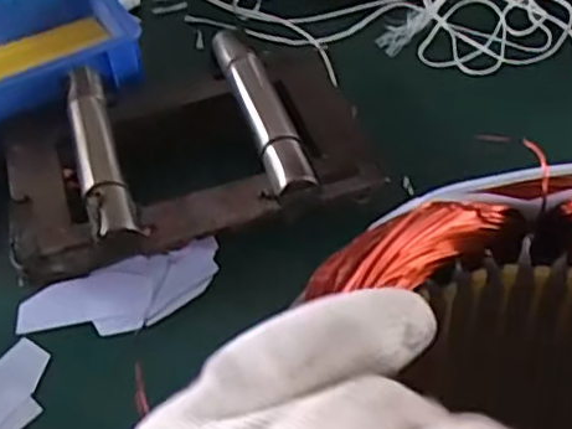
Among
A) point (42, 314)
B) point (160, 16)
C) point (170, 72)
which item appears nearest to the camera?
point (42, 314)

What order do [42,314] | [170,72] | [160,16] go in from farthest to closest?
1. [160,16]
2. [170,72]
3. [42,314]

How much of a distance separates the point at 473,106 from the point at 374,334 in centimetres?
34.0

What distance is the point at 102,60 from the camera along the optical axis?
465 millimetres

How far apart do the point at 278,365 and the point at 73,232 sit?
28.5 centimetres

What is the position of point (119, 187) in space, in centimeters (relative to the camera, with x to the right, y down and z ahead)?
(-8.6, -1.4, 38.8)

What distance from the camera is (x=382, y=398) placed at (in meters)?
0.14

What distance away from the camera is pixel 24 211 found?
40.8cm

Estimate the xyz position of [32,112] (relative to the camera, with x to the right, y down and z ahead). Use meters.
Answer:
(-0.153, -0.062, 0.459)

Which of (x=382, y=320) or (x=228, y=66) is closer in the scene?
(x=382, y=320)

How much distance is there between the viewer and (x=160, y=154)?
458 millimetres

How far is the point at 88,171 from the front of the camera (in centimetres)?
39.7

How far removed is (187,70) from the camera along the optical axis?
51.5 centimetres

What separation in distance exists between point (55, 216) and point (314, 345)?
0.29 m

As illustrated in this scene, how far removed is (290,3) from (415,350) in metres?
0.46

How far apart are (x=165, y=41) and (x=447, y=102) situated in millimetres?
215

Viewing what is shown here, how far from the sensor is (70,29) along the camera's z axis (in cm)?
51.7

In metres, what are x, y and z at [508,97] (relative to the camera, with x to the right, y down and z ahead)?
(0.140, -0.074, 0.468)

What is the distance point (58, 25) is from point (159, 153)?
13.5 centimetres

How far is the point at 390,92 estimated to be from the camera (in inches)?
19.25

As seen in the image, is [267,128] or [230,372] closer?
[230,372]

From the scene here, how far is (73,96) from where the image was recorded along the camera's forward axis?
1.425 feet
